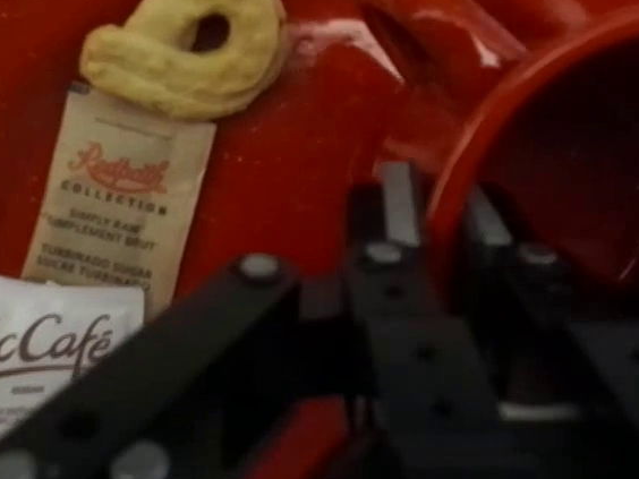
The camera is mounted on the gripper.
Input: Estimate the width of the brown packet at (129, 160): is it above 4 inches?
Output: no
Input: Which way, right or left, should the brown packet be shifted to be centred horizontally in the image?
Output: right
